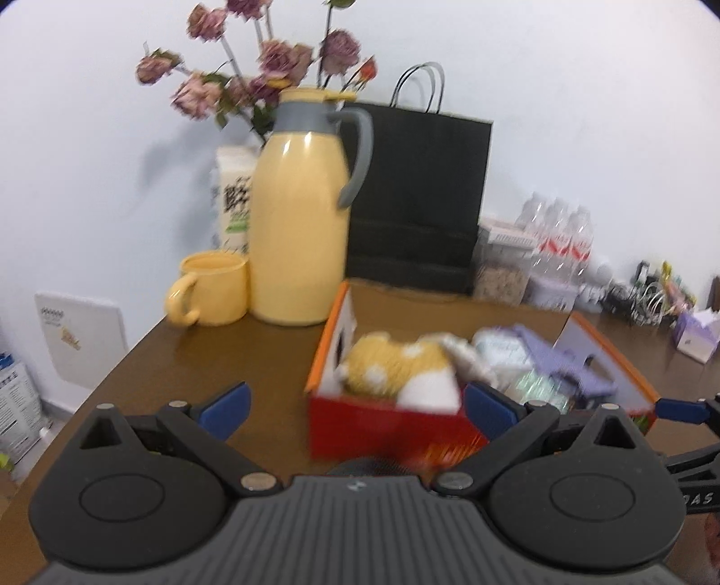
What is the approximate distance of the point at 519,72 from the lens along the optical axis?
1.717ft

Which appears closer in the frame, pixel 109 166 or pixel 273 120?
pixel 273 120

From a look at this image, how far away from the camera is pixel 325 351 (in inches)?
10.33

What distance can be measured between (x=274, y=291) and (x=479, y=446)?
1.032ft

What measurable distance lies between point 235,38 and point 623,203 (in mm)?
970

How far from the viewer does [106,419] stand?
71 millimetres

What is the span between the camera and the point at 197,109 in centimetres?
37.0

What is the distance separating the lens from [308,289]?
1.428 feet

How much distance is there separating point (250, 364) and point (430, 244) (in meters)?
0.36

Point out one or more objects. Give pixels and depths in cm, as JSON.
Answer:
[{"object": "yellow mug", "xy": [212, 295], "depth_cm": 40.5}, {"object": "tall yellow jug", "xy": [302, 216], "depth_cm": 39.9}]

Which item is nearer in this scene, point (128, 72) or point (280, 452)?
point (280, 452)

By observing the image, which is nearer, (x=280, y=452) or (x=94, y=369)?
(x=280, y=452)

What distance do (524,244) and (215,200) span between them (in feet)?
1.67

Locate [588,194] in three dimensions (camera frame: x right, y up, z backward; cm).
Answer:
(53.4, 24.8, -61.6)

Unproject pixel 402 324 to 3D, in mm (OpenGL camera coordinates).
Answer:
(58, -31, -439)

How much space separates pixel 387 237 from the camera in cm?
55.8

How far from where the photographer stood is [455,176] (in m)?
0.51

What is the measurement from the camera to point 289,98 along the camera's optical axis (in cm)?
36.7
